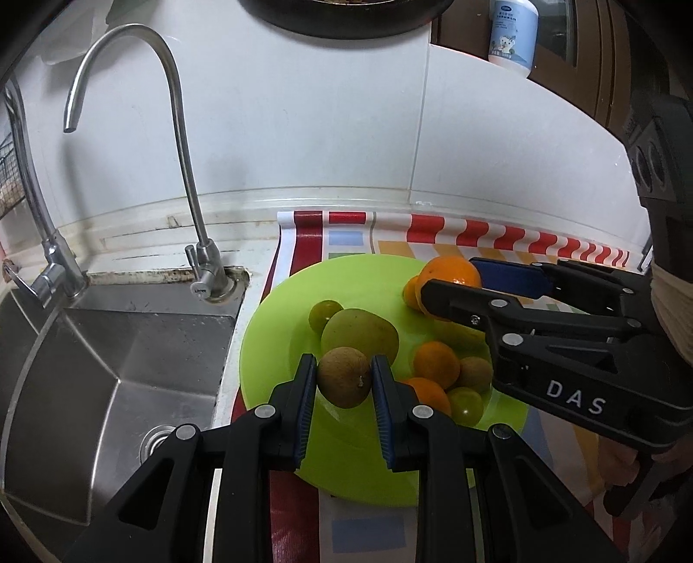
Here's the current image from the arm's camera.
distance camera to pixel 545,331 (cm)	7
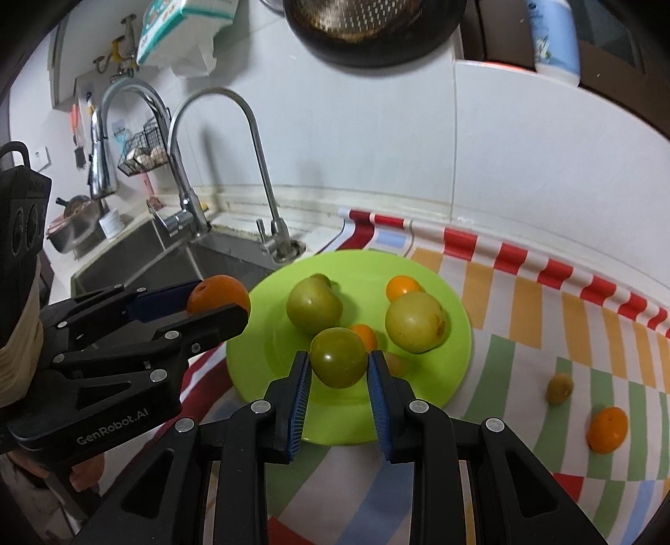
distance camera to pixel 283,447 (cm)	6
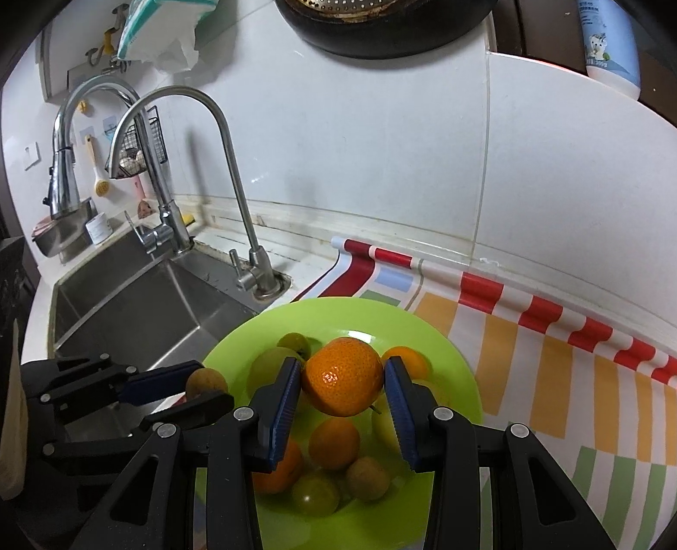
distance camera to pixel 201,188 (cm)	49
